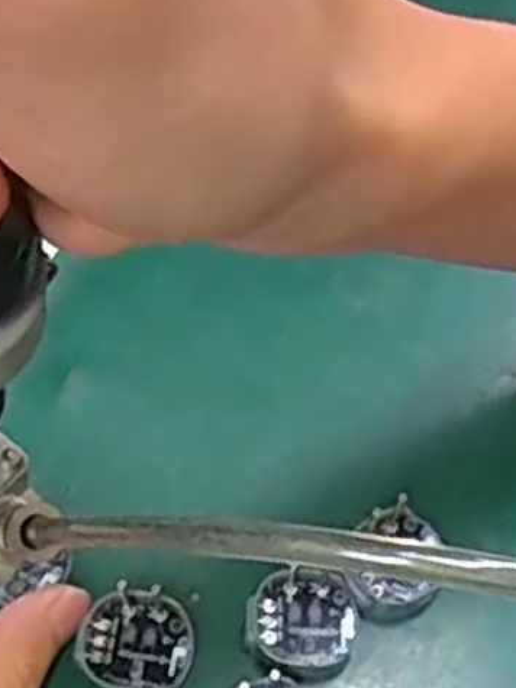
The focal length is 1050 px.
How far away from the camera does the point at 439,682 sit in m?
0.267

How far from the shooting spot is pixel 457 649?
0.897 ft

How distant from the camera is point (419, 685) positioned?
0.875ft

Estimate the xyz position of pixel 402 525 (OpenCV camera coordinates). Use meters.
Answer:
(0.039, 0.049, 0.282)

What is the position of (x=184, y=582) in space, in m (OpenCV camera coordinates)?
(-0.019, 0.064, 0.280)

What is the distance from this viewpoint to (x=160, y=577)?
0.918 feet

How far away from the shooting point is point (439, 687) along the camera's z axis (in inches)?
10.50

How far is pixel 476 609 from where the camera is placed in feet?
0.916

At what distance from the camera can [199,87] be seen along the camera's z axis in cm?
9.2

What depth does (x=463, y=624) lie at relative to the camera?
277mm

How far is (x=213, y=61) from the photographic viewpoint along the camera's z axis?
0.092 meters
